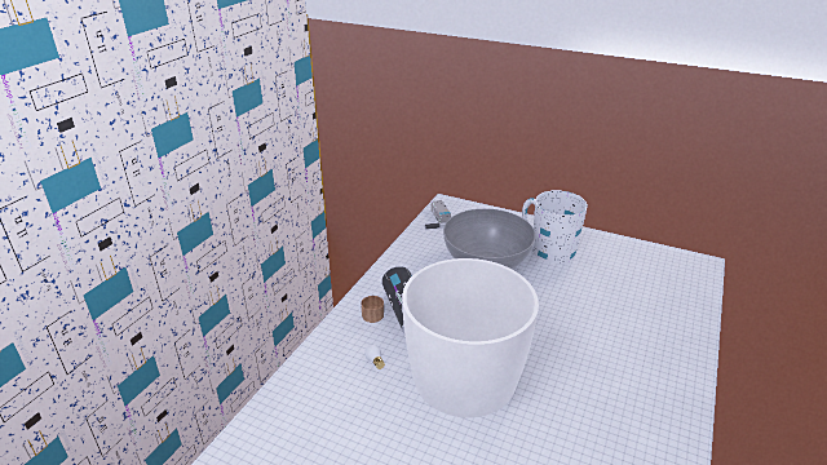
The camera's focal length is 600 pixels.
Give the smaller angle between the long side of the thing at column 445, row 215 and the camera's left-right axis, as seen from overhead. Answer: 73°.
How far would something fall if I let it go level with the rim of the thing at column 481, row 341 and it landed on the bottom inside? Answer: 5.7 inches.
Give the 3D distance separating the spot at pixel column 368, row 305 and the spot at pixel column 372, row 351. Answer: 4.9 inches.
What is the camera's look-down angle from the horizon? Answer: 33°.
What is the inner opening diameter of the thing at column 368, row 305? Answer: 1.4 inches.
